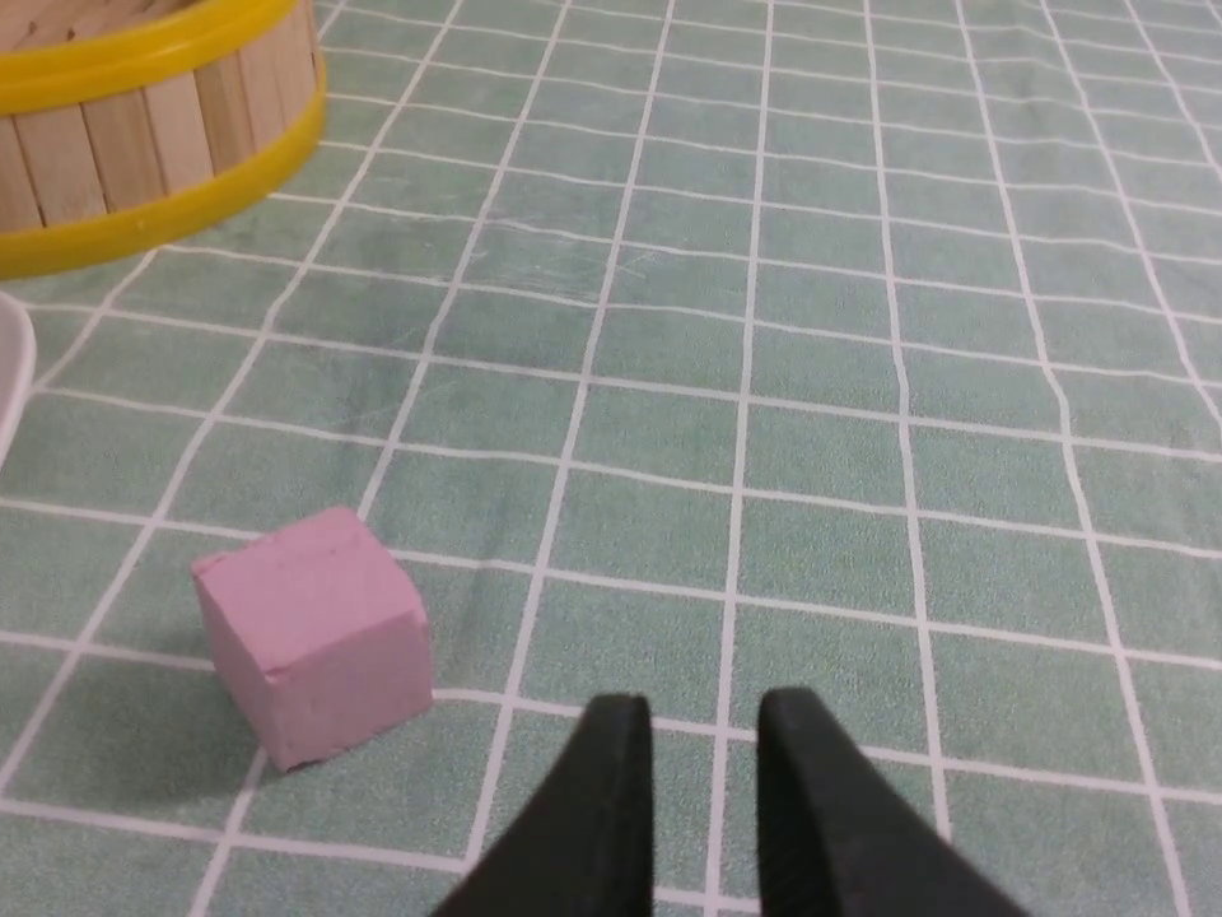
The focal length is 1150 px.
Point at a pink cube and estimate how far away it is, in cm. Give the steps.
Location: (312, 632)
Endpoints: (277, 532), (363, 742)
Apparent size = √((363 − 277)² + (742 − 532)²) = 227 px
Real size ≈ 4.9 cm
Depth = focal length × real size ÷ apparent size = 1150 × 4.9 ÷ 227 = 24.8 cm
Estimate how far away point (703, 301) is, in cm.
38.8
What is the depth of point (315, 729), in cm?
23.8
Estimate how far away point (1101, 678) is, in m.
0.28
